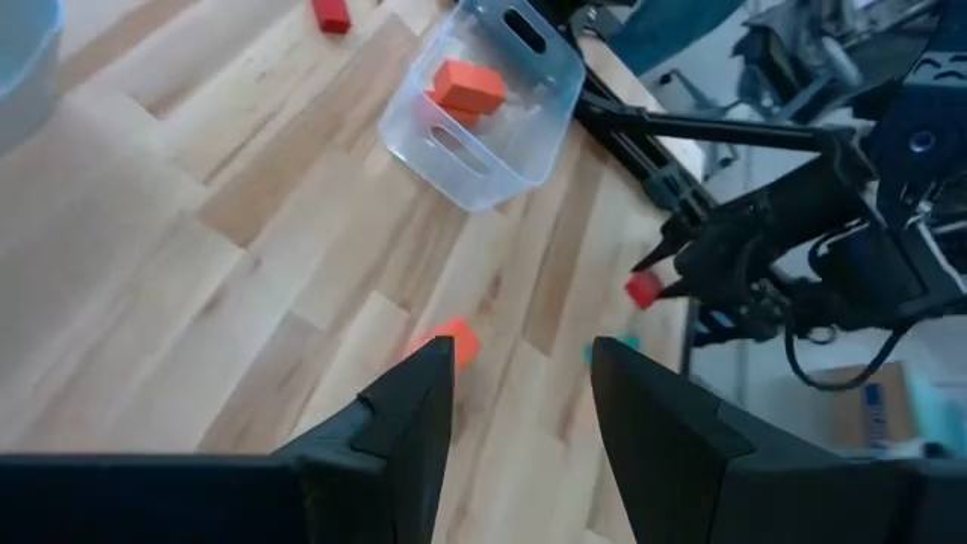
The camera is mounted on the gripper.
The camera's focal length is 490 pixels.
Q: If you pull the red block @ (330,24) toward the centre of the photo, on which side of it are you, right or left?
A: Right
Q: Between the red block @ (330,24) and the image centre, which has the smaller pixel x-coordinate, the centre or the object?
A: The object
